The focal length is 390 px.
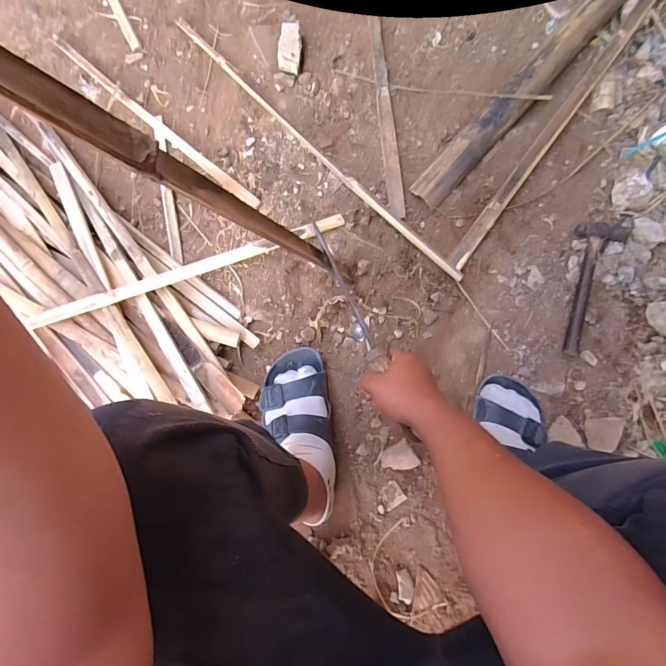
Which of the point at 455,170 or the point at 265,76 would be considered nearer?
the point at 455,170

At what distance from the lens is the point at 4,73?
0.571 ft

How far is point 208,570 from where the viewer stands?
24.4cm

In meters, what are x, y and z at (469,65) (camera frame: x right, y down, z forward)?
(0.265, -0.519, 0.766)

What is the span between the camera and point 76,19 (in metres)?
0.812

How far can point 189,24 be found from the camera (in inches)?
31.21

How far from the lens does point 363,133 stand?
0.757 meters

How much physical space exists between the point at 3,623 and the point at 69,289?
0.653 metres

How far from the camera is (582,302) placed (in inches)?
25.29

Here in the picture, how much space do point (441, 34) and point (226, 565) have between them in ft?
3.086

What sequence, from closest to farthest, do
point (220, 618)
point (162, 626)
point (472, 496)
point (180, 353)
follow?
point (162, 626) < point (220, 618) < point (472, 496) < point (180, 353)

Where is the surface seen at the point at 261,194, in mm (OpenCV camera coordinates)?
(-131, -255, 729)

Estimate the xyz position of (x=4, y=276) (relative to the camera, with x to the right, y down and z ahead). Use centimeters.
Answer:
(-55.5, -9.6, 66.7)

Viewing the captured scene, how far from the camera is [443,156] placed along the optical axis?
0.695 metres

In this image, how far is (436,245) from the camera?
696mm

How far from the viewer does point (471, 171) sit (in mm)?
712

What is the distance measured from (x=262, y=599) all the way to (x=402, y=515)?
421 millimetres

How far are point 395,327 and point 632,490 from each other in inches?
16.40

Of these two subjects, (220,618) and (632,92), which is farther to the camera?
(632,92)

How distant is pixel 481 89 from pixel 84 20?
2.668 ft

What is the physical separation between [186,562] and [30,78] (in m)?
0.269

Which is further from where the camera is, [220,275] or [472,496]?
[220,275]

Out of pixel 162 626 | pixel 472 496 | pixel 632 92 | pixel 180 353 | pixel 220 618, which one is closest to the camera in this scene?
pixel 162 626
